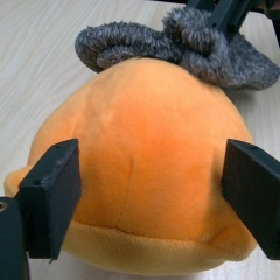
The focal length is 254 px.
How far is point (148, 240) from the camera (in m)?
0.092
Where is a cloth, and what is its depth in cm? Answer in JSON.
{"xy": [184, 40], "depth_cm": 14.7}
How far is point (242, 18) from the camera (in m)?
0.158
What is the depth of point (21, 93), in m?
0.275
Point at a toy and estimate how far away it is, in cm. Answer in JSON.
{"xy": [145, 158], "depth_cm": 9.4}
